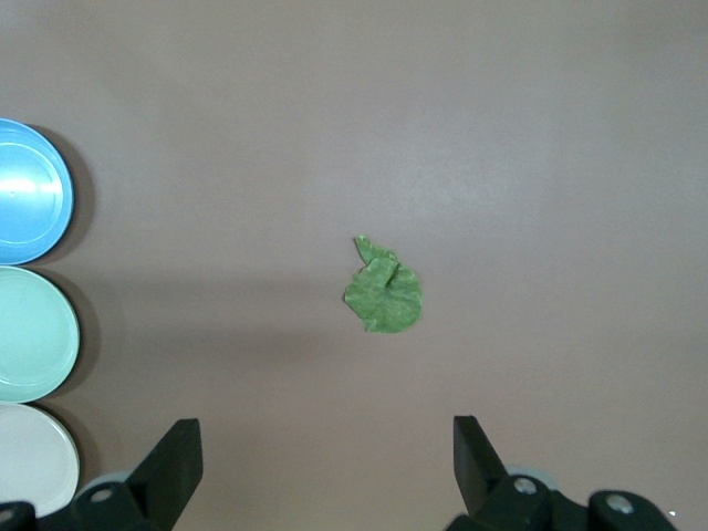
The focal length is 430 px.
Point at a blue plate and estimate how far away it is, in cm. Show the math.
Position in the image: (35, 181)
Edge pixels: (36, 132), (36, 258)
Size in pixels = 258 − 132 = 126 px
True size ≈ 17.1 cm
Distance from the camera = focal length × true size / size in pixels = 430 × 17.1 / 126 = 58.4 cm
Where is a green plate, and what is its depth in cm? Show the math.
Position in the image: (38, 318)
Edge pixels: (39, 276), (39, 397)
Size in pixels = 397 − 276 = 121 px
True size ≈ 17.3 cm
Distance from the camera = focal length × true size / size in pixels = 430 × 17.3 / 121 = 61.5 cm
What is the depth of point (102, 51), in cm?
58.0
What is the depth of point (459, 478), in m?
0.14
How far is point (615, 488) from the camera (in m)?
0.63
